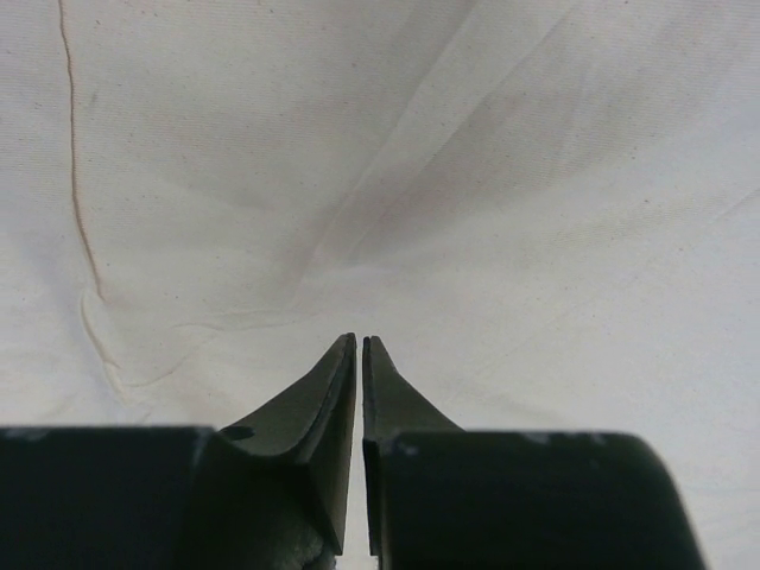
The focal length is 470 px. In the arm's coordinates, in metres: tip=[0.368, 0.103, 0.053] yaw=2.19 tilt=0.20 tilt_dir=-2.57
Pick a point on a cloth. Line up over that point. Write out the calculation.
Cloth: pixel (507, 189)
Spot straight below the gripper: (365, 276)
Offset right in the picture ≈ 0.048 m
Offset up in the picture ≈ 0.036 m
Picture right, in the arm's axes = (cos(yaw), sin(yaw)) = (cos(2.19), sin(2.19)) = (-0.580, 0.814)
Picture up, in the arm's axes = (-sin(yaw), cos(yaw)) = (-0.814, -0.580)
Move = offset right · picture right + offset up · picture up = 0.048 · (-0.580, 0.814) + 0.036 · (-0.814, -0.580) = (-0.057, 0.018) m
Target = tip + move = (0.368, 0.103) + (-0.057, 0.018) = (0.311, 0.121) m
Distance to move = √((-0.057)² + 0.018²) = 0.060 m
Lined up before moving (within 0.02 m)? 0.060 ≥ 0.02, so no
